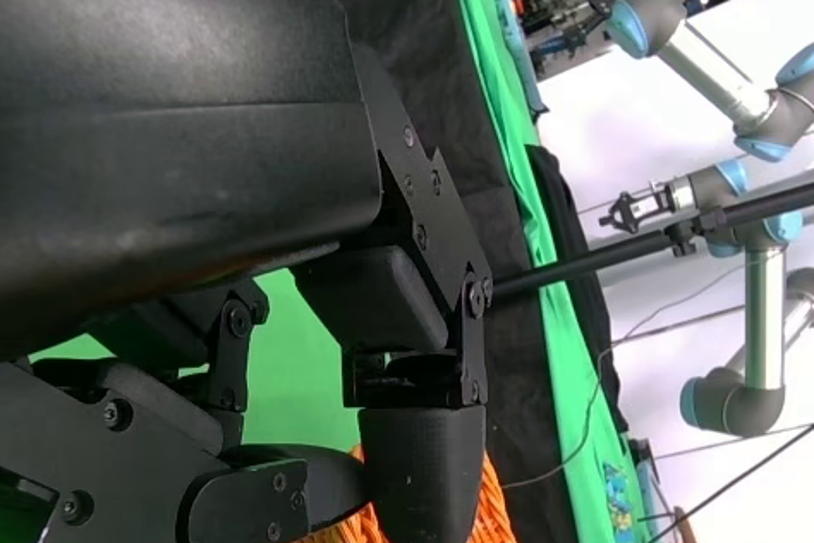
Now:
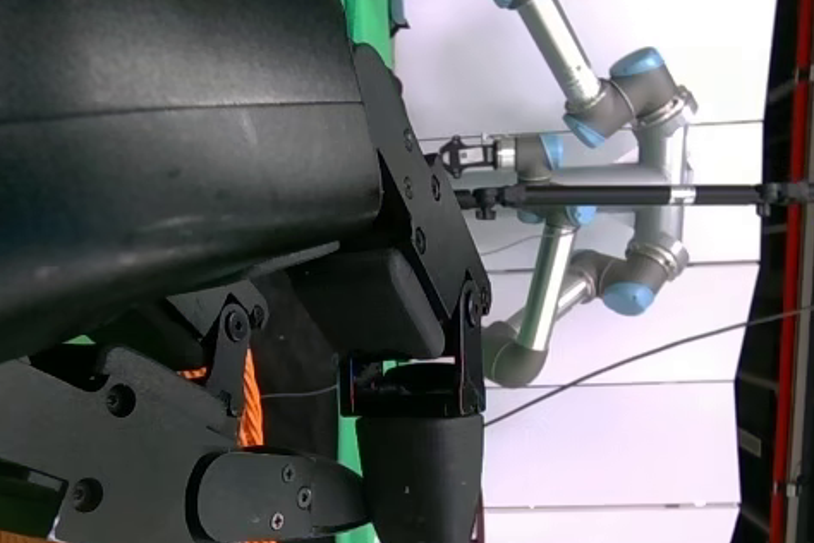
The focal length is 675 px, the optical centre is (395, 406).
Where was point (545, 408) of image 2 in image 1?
[796, 453]
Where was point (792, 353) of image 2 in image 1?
out of view
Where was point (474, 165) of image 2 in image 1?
[650, 215]
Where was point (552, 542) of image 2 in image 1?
out of view
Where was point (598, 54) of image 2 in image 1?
[758, 69]
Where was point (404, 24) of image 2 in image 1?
[544, 109]
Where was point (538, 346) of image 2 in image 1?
[772, 384]
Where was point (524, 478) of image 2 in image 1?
[791, 537]
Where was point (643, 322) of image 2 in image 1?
out of view
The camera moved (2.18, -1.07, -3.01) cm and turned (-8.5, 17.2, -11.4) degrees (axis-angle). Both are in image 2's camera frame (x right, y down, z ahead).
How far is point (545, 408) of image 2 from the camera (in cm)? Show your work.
Match in image 1: (796, 453)
Lens distortion: small
Corrected for the turn = (796, 453) rotated by (8.5, -17.2, 11.4) degrees = (551, 403)
Parallax in x = 551 - 545 = 6 px, too small to triangulate
Depth ≈ 203.0 cm
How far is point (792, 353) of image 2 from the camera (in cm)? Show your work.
Match in image 1: out of view, so can't triangulate
Depth ≈ 358.2 cm
